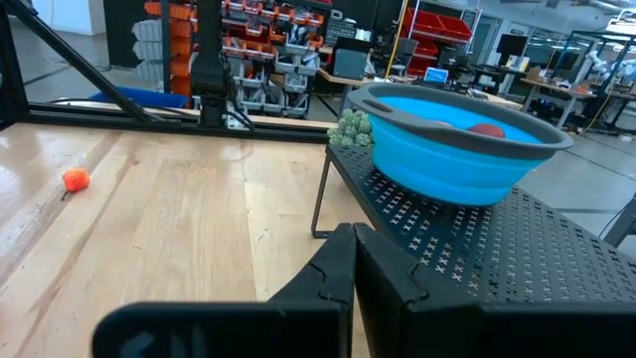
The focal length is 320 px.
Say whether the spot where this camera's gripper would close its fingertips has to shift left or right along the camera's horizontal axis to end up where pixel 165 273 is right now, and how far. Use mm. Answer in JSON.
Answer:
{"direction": "left", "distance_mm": 179}

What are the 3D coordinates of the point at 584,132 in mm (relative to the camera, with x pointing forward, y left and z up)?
(5757, -4827, 869)

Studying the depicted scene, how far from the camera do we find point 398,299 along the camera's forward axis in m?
0.06

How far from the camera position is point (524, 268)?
0.24 m

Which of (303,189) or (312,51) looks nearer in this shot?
(303,189)

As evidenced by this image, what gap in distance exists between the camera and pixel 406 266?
0.236 ft

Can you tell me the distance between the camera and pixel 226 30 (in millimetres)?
2196

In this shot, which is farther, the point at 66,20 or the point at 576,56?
the point at 576,56

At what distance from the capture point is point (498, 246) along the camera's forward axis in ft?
0.85

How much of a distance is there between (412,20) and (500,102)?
228.1cm

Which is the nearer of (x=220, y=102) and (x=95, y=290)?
(x=95, y=290)

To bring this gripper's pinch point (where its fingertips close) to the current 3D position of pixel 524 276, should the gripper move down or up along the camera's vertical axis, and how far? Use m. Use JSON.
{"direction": "down", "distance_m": 0.050}

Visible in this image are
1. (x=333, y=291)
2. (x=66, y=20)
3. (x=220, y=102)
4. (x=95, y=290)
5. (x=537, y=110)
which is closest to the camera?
(x=333, y=291)

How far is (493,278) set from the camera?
0.22 metres

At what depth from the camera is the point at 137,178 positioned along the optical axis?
509 millimetres

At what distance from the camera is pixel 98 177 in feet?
1.61

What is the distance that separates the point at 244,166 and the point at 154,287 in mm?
319

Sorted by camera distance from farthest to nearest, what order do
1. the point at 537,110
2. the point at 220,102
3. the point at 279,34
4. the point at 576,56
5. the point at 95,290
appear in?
the point at 537,110 > the point at 576,56 > the point at 279,34 > the point at 220,102 > the point at 95,290

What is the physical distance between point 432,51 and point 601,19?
2.91 meters

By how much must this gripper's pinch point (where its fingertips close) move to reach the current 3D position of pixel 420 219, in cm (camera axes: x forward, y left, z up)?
(16.6, -7.7, -1.5)

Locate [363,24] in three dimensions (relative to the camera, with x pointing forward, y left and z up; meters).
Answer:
(4.536, -0.624, 2.220)

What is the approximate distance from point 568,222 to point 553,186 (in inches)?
146.30

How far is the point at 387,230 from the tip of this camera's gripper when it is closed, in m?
0.15

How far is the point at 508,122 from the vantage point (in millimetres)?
366

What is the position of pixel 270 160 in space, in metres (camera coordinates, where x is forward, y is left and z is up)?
(0.660, 0.100, 0.041)

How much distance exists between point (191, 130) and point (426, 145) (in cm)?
58.2

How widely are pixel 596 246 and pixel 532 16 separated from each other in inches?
244.83
